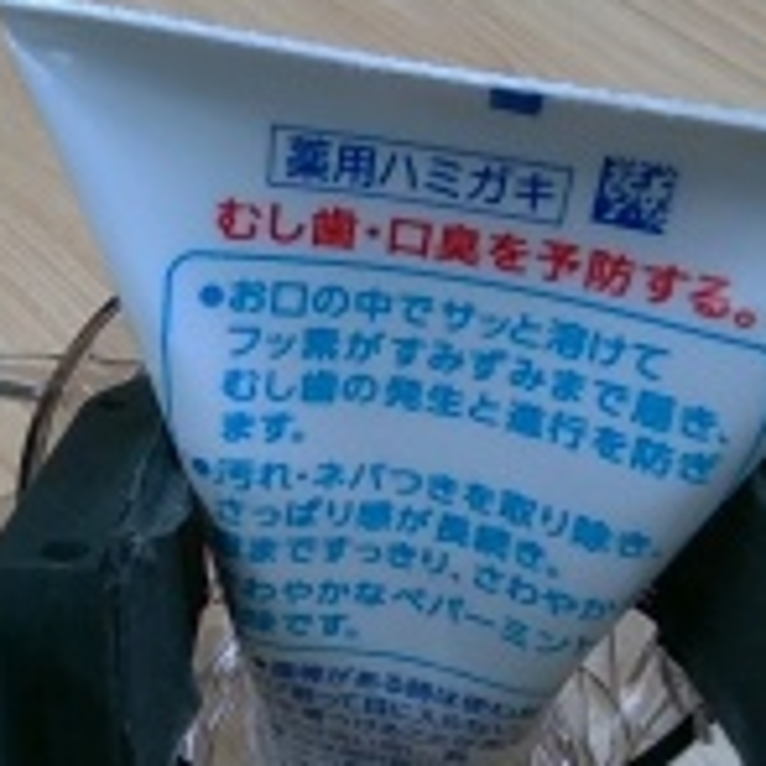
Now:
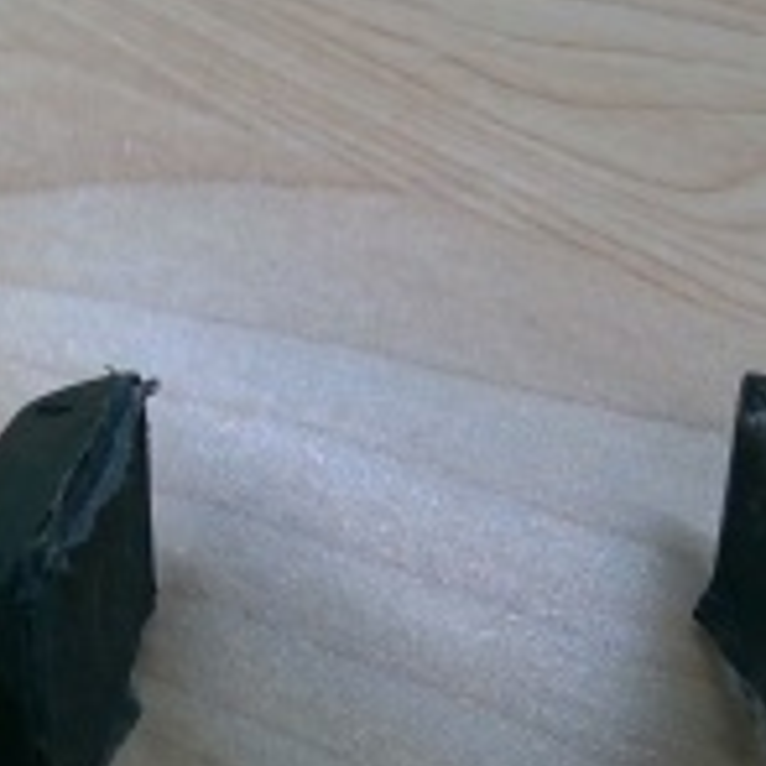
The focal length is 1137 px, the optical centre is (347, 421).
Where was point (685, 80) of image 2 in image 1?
out of view
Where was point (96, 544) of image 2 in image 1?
on the gripper
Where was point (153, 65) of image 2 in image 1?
out of view
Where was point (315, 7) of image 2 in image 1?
out of view
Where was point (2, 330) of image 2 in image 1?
out of view
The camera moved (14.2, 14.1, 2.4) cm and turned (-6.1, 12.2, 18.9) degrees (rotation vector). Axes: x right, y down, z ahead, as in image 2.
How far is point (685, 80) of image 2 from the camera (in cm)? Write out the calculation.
In image 1: out of view, so can't triangulate
Estimated depth ≈ 14.3 cm
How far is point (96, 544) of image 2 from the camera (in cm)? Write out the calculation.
In image 1: it moves with the camera, so can't triangulate
Estimated depth ≈ 7.8 cm
